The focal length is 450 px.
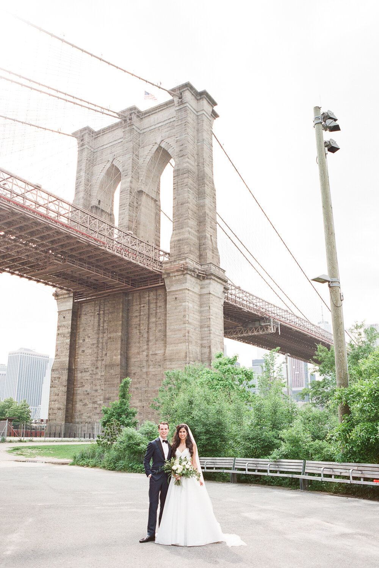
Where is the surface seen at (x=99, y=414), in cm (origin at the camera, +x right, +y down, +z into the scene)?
(-615, 895, 3091)

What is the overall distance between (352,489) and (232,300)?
29504 millimetres

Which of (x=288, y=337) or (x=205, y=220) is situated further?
(x=288, y=337)

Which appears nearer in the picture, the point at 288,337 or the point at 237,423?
the point at 237,423

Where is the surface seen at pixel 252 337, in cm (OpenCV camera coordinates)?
(777, 660, 5566)

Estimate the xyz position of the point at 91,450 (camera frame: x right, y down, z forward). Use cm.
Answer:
(-361, 612, 1666)

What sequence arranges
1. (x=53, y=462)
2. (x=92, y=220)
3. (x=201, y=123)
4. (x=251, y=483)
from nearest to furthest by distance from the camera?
(x=251, y=483)
(x=53, y=462)
(x=92, y=220)
(x=201, y=123)

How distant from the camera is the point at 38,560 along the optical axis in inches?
175

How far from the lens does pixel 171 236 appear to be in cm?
3077

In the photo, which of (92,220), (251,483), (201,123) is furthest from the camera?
(201,123)

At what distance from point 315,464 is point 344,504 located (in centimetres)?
177

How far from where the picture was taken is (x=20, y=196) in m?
21.7

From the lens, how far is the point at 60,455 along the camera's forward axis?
19047 millimetres

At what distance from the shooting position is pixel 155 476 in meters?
5.66

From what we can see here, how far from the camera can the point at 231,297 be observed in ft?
132

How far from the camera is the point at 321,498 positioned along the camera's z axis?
8625 millimetres

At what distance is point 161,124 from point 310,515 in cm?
3355

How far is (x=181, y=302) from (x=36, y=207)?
1049 centimetres

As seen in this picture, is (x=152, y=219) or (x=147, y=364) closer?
(x=147, y=364)

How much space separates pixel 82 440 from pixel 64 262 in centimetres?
1144

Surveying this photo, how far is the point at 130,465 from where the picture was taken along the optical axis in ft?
47.3

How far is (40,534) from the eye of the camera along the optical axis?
5555 mm

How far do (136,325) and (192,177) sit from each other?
36.5 feet
